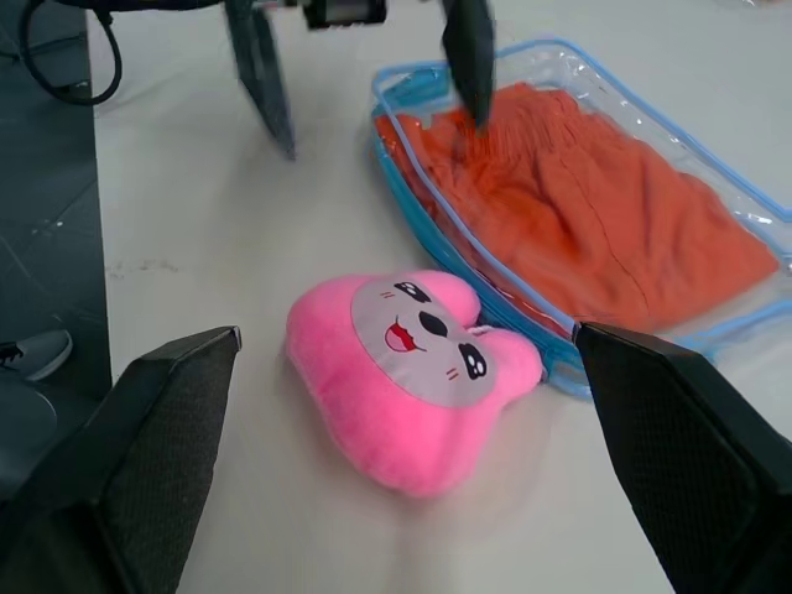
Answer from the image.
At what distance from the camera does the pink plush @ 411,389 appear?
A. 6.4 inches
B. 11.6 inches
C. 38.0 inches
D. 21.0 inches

A

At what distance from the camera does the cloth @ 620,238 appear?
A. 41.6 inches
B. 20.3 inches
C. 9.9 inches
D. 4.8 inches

C

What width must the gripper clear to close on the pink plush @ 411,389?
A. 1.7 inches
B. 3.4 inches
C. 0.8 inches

B

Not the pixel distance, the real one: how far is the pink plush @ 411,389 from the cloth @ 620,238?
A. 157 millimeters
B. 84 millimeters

A

